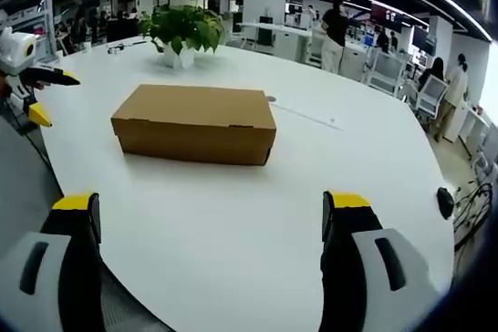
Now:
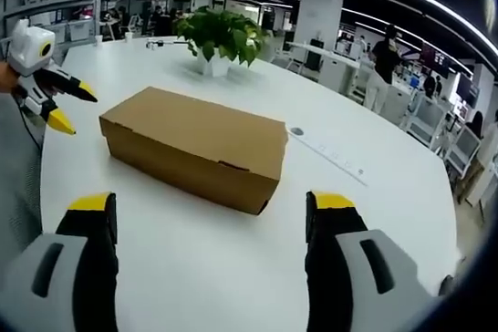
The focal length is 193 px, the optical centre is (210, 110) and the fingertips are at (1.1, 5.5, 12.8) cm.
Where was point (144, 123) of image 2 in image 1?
[155, 113]
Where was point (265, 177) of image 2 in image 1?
[266, 129]
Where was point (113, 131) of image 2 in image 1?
[126, 128]
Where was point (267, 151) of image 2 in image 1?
[258, 112]
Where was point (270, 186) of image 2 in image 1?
[270, 136]
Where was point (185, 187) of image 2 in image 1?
[197, 158]
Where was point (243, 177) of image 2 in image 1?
[249, 133]
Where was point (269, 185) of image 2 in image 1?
[269, 135]
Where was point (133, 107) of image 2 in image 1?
[137, 102]
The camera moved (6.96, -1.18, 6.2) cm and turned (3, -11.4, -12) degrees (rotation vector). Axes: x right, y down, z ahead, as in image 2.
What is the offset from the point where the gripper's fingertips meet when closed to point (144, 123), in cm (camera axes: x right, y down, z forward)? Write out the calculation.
Same point in image 1: (155, 113)
Lens distortion: small
Corrected for the turn = (155, 113) rotated by (-3, 11.4, 12) degrees = (194, 116)
Shift in x = 194 - 144 = 50 px
Pixels from centre = 194 - 210 = -16 px
Depth = (focal length * move right - pixels from centre * move ahead) / shift = (193 * 6.96 - (-16) * 6.2) / 50 = (1343.28 - (-99.2)) / 50 = 1442.48 / 50 = 28.8 cm
Right of the camera ≈ -10.3 cm
Down from the camera ≈ 2.0 cm
Offset = (right, down, depth) - fingertips = (-10.3, 2.0, 28.8) - (1.1, 5.5, 12.8) = (-11.4, -3.5, 16.0) cm
Would the fingertips close on that exact spot? no
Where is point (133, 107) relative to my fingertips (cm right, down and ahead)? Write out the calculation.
Same point in image 1: (137, 102)
Lens distortion: small
Corrected for the turn = (137, 102) rotated by (-3, 11.4, 12) degrees = (180, 102)
Shift in x = 180 - 133 = 47 px
Pixels from centre = 180 - 210 = -30 px
Depth = (focal length * move right - pixels from centre * move ahead) / shift = (193 * 6.96 - (-30) * 6.2) / 47 = (1343.28 - (-186)) / 47 = 1529.28 / 47 = 32.5 cm
Right of the camera ≈ -13.8 cm
Down from the camera ≈ -0.7 cm
Offset = (right, down, depth) - fingertips = (-13.8, -0.7, 32.5) - (1.1, 5.5, 12.8) = (-14.9, -6.2, 19.7) cm
Would the fingertips close on that exact spot? no
